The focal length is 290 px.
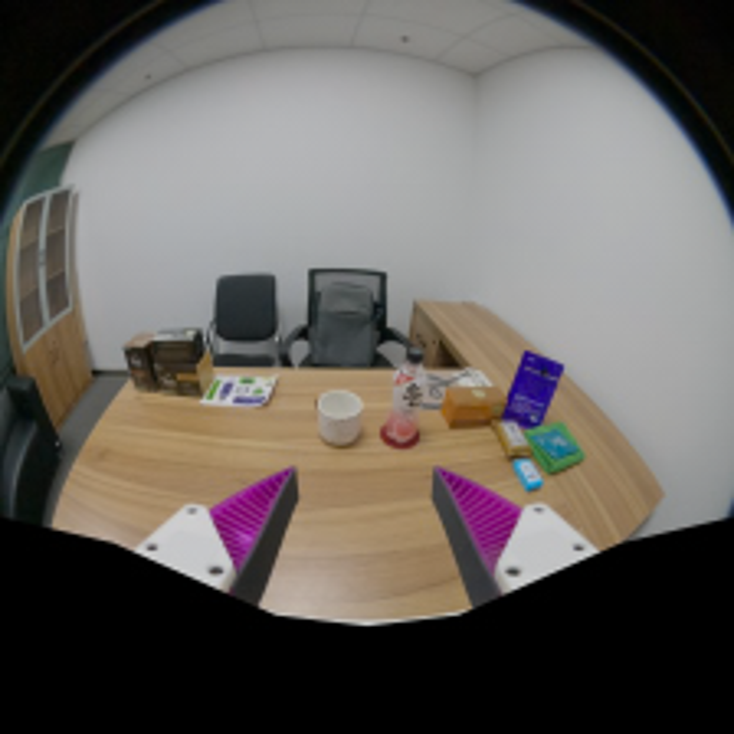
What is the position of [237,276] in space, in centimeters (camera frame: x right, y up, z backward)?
(-74.0, 50.8, -146.0)

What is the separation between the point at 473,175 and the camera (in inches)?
60.58

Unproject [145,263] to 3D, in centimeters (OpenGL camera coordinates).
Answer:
(-155.6, 71.8, -144.5)

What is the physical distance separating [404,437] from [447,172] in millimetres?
1760

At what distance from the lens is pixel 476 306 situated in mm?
1637

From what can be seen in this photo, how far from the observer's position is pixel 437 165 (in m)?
1.486

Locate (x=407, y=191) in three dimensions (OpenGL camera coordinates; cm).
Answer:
(25.6, 110.4, -156.3)

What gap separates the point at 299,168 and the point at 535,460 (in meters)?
1.827

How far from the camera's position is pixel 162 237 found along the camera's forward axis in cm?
139.5

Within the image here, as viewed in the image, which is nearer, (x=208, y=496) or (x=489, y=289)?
(x=208, y=496)

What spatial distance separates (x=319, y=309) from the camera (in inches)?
53.25

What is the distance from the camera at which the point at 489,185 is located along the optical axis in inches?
55.14

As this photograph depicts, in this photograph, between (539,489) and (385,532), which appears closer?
(385,532)

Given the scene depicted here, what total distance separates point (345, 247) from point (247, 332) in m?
0.795

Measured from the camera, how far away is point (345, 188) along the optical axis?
4.931 ft

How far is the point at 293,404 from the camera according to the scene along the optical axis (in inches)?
27.11

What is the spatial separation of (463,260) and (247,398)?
172.2cm

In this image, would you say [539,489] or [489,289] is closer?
[539,489]

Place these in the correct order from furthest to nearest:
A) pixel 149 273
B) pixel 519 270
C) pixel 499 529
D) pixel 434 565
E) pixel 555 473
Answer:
pixel 149 273
pixel 519 270
pixel 555 473
pixel 434 565
pixel 499 529

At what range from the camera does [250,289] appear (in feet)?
4.890

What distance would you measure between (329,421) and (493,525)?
0.466 metres

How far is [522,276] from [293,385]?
1226mm

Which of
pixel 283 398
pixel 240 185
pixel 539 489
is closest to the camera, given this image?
pixel 539 489
